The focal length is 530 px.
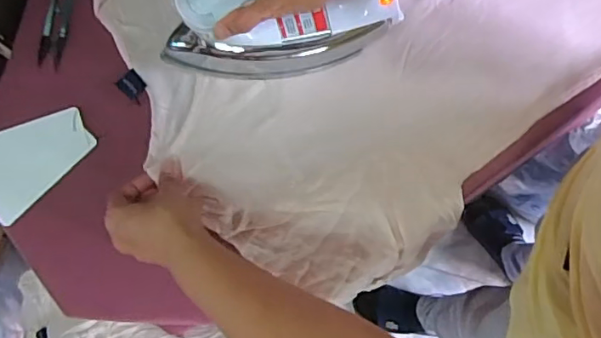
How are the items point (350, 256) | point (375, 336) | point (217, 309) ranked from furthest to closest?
point (350, 256)
point (217, 309)
point (375, 336)

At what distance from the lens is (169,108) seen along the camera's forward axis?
0.550m

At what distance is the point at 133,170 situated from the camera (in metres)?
0.553

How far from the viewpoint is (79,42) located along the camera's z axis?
1.848 feet

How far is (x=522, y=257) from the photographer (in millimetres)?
1194

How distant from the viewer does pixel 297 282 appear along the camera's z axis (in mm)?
536

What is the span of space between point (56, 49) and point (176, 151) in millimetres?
169

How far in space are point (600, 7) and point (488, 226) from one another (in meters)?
0.786

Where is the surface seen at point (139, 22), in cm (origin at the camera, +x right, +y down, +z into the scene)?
(-16.7, -15.3, 56.3)

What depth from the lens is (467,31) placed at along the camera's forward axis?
55.6cm

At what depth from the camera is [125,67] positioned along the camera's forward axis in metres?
0.555

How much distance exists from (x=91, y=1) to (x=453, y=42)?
0.384 meters

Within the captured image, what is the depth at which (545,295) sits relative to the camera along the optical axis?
1.421ft

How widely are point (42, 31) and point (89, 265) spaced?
0.248 metres

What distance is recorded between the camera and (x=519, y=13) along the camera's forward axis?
1.824 feet

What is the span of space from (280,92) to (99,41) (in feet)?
0.641

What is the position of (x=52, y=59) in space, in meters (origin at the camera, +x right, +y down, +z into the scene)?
(-0.254, -0.113, 0.561)

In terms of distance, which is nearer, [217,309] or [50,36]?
[217,309]

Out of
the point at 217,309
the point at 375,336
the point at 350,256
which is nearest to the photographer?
the point at 375,336

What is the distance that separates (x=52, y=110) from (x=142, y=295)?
208 millimetres

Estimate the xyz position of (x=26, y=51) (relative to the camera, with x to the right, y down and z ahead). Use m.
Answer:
(-0.282, -0.122, 0.565)

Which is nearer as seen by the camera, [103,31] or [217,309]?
[217,309]
